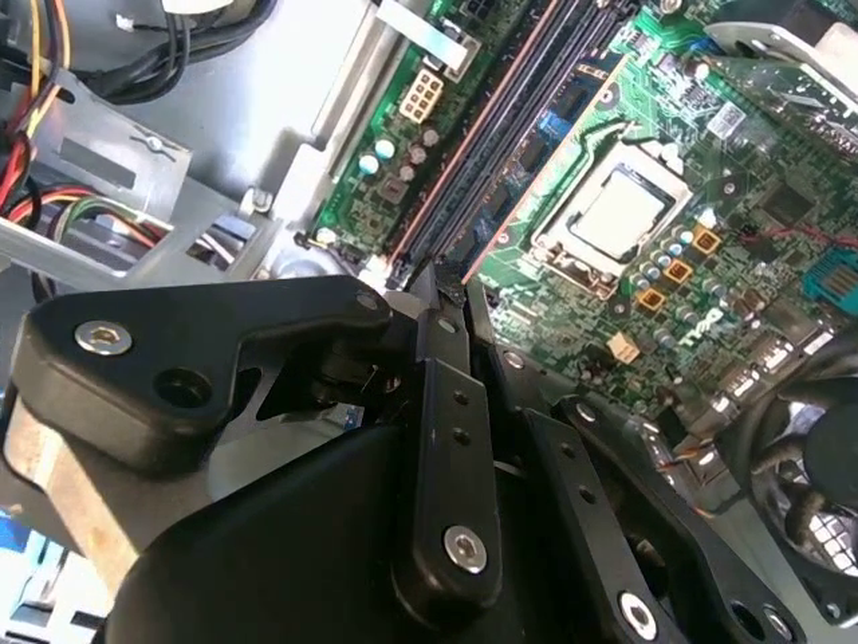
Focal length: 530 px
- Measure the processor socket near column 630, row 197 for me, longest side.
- 7.0 cm
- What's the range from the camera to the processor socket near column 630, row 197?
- 24.1 cm
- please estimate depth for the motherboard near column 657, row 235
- 24.9 cm
